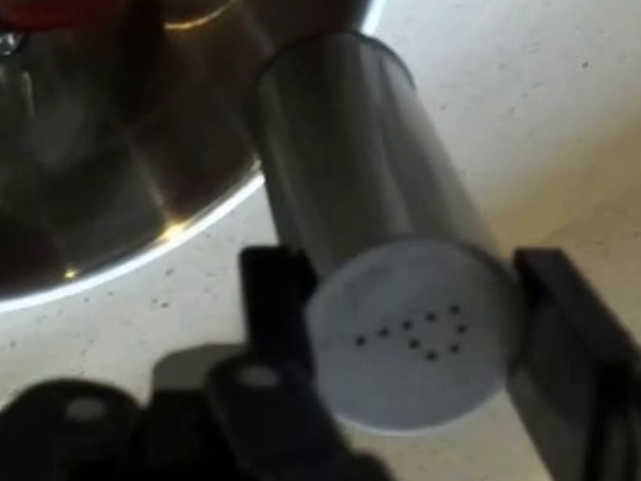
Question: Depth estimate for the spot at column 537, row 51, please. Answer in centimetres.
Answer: 51.5

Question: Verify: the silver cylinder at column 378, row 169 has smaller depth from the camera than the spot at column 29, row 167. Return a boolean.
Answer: true

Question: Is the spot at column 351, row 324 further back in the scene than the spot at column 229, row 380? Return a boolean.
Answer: true

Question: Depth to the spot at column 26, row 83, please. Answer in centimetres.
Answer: 31.2

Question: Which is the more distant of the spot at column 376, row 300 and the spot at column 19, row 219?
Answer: spot at column 19, row 219

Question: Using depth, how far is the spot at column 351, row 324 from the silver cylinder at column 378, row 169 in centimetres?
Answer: 2.6

